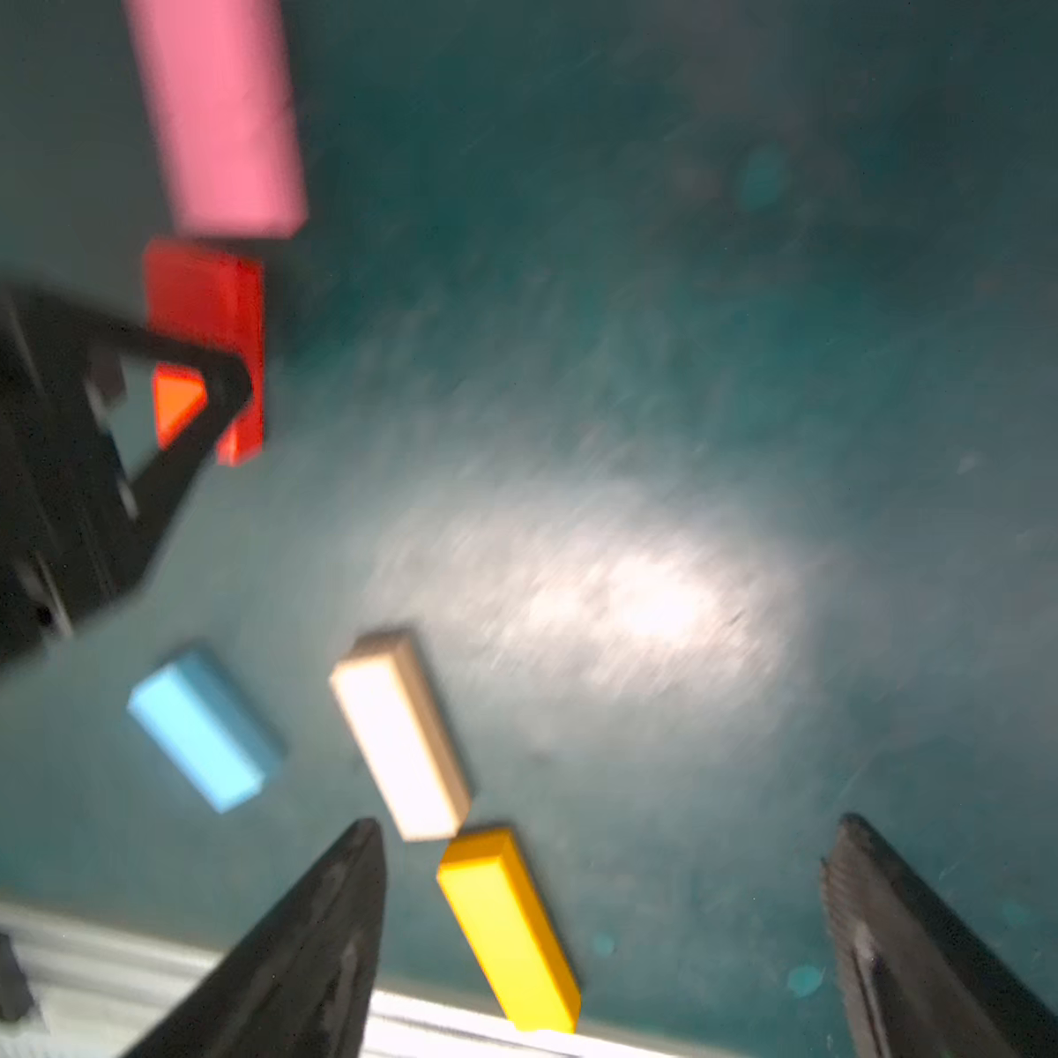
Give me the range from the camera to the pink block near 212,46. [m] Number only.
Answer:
0.16
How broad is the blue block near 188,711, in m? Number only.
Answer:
0.04
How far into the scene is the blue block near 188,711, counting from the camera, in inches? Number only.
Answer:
9
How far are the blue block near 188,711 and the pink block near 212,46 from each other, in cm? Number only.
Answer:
22
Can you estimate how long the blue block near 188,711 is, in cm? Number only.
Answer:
6
